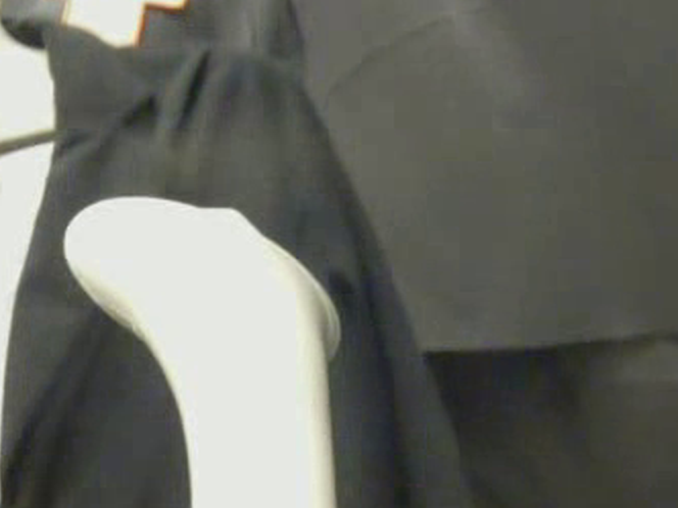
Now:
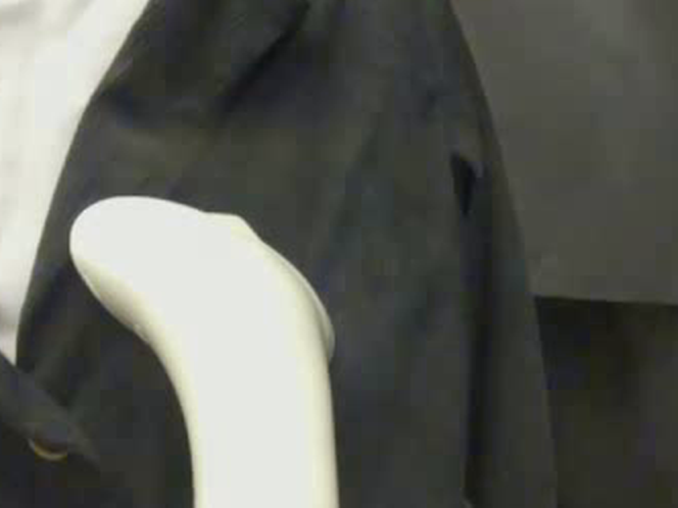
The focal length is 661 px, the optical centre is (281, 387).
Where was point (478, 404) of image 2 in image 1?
[384, 483]
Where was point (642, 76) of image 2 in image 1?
[535, 127]
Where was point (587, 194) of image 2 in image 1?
[504, 250]
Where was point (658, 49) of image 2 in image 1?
[546, 98]
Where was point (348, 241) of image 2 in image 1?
hidden
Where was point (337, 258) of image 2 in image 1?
hidden
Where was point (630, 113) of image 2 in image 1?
[530, 166]
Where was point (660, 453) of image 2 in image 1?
[616, 479]
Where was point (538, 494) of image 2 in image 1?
out of view
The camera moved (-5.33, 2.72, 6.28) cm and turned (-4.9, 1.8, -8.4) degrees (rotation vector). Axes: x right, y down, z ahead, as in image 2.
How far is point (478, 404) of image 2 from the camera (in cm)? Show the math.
Same point in image 1: (384, 483)
Lens distortion: too large to triangulate
Depth by eye ≈ 29.7 cm
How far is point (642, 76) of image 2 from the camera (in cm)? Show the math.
Same point in image 1: (535, 127)
Lens distortion: too large to triangulate
Depth by eye ≈ 42.5 cm
